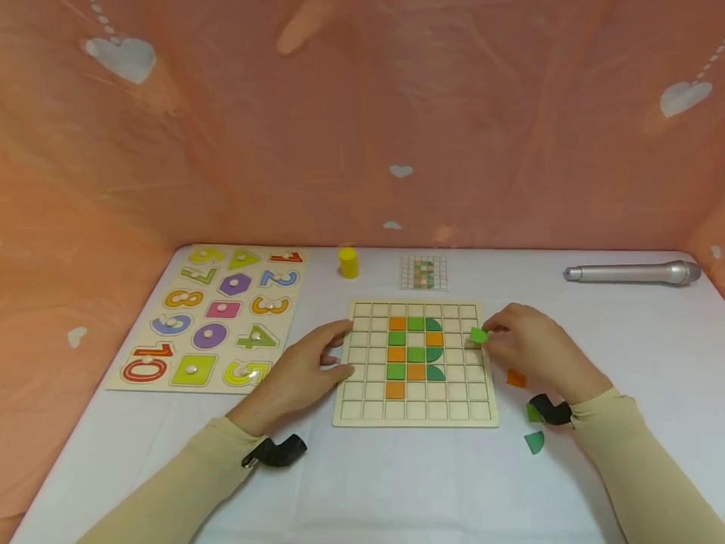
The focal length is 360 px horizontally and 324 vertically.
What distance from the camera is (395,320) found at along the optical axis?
574 millimetres

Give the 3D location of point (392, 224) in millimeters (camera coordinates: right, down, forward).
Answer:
(53, -90, 614)

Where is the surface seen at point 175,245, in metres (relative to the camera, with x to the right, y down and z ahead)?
(-0.319, -0.052, 0.676)

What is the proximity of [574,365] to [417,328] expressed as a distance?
9.33 inches

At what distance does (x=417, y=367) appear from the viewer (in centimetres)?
51.9

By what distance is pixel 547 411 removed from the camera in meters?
0.416

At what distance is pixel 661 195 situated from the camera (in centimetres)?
49.9

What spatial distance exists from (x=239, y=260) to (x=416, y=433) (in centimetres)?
43.3

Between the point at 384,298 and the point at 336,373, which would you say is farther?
the point at 384,298

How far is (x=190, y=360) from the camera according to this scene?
1.790 feet

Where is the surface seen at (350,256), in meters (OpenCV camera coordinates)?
(-0.018, -0.029, 0.615)

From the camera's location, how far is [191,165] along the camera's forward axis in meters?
0.519

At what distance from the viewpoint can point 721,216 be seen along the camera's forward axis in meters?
0.514

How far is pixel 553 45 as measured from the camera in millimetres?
328

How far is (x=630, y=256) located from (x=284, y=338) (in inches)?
25.64

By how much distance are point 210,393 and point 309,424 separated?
0.478ft

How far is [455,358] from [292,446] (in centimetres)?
25.0

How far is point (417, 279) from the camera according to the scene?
62.7 cm

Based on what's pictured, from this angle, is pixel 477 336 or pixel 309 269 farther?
pixel 309 269

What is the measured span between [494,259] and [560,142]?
27.1 cm

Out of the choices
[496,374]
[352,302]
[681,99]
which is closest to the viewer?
[681,99]

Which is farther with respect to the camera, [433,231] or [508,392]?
[433,231]

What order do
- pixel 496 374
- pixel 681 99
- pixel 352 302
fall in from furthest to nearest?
pixel 352 302
pixel 496 374
pixel 681 99
